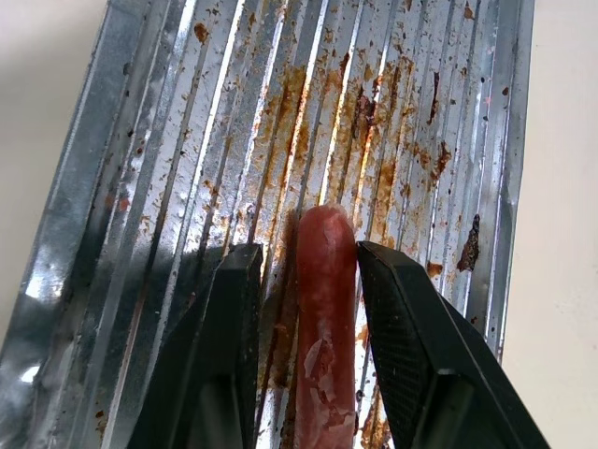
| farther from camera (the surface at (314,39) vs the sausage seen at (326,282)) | surface at (314,39) |
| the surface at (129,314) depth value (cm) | 9.3 |
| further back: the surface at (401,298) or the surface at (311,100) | surface at (311,100) |
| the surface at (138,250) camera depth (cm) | 9.5 |
